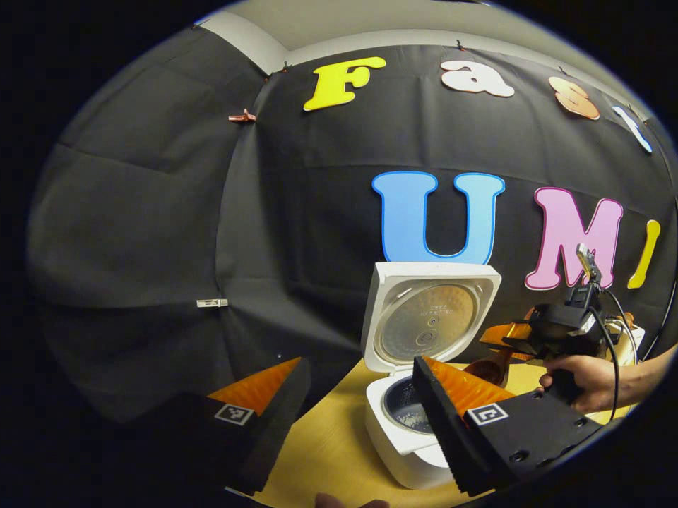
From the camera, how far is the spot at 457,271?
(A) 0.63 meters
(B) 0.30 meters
B

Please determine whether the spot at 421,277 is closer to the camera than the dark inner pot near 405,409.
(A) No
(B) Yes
B

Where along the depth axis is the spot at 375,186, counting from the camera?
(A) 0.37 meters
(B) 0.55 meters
B

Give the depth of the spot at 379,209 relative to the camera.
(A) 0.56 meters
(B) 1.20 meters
A

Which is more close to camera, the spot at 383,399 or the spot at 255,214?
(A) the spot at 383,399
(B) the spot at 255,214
A

